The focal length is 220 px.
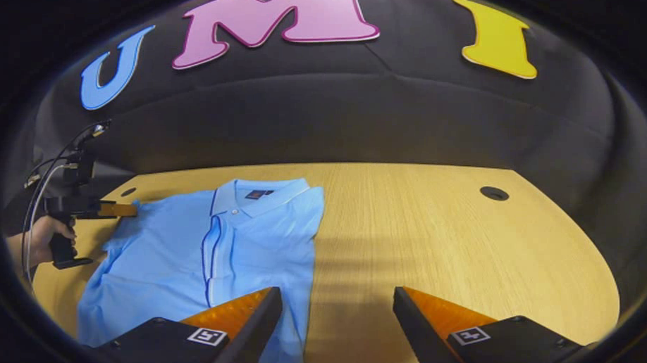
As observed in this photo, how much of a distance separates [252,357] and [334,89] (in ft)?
1.357

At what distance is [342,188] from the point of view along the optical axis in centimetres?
34.6

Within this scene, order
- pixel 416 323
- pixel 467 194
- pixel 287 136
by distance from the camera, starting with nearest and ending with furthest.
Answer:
pixel 416 323
pixel 467 194
pixel 287 136

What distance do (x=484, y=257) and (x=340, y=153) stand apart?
1.169ft

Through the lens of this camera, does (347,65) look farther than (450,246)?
Yes

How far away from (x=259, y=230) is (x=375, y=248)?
0.142m

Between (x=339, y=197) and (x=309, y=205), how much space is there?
55mm

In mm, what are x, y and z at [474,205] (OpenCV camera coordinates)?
(240, 31, 274)

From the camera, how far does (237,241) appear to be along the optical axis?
23.1cm

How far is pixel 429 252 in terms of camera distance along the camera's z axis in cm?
20.0

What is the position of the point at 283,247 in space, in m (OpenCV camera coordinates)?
(-0.045, 0.081, 0.224)

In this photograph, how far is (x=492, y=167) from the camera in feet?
1.338

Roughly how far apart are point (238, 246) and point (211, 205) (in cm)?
13.0

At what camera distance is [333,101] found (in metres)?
0.375

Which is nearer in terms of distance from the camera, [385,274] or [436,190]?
[385,274]

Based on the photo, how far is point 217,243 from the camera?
0.211 m

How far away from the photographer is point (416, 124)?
38.4 cm

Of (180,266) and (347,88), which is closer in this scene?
(180,266)

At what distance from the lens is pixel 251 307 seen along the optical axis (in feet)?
0.325

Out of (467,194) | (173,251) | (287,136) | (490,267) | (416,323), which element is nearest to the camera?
(416,323)

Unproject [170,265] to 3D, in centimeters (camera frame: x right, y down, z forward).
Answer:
(-20.0, 10.8, 19.5)

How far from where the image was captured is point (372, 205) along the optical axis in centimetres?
29.5

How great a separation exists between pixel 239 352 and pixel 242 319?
0.108 feet
